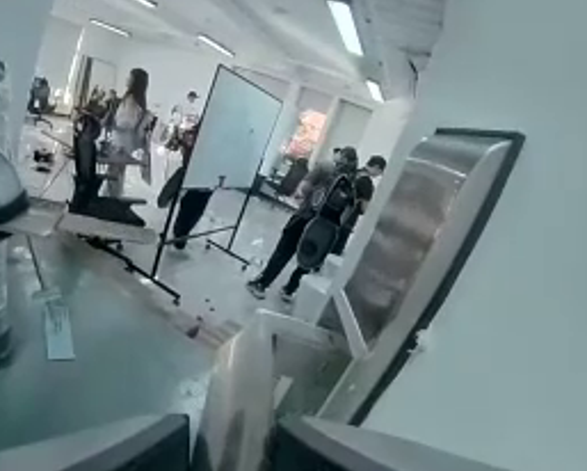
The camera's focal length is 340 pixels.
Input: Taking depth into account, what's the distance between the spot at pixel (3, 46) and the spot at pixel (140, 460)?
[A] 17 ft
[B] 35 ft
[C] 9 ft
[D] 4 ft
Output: [C]
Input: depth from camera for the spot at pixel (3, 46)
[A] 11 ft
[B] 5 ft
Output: [B]
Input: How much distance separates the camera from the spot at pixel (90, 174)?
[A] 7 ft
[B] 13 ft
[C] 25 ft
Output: [A]
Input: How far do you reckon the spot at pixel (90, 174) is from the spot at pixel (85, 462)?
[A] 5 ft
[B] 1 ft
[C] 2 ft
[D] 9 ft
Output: [D]
